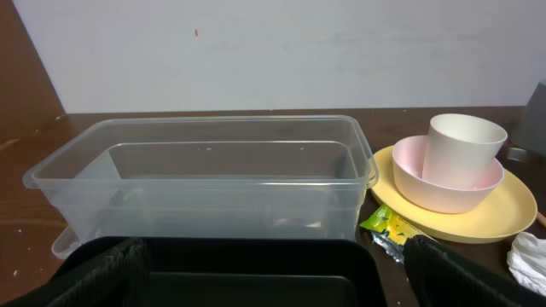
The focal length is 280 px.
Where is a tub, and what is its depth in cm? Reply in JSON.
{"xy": [206, 182], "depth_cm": 23.0}
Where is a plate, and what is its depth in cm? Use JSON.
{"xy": [503, 214], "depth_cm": 30.8}
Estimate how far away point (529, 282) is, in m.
0.24
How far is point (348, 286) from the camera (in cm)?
25.6
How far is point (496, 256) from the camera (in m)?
0.27
